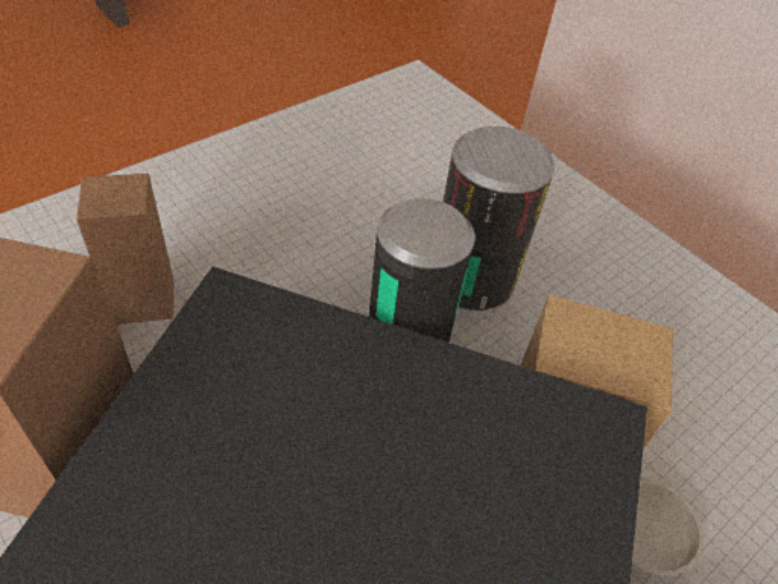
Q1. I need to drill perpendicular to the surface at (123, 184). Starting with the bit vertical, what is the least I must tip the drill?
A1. approx. 0°

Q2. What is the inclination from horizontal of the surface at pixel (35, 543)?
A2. approx. 0°

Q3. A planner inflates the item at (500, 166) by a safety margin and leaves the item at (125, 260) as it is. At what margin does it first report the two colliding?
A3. approx. 0.188 m

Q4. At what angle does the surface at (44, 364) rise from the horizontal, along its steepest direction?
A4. approx. 90°

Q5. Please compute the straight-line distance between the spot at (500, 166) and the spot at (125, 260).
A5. approx. 0.242 m

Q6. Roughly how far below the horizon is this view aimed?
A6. approx. 49°

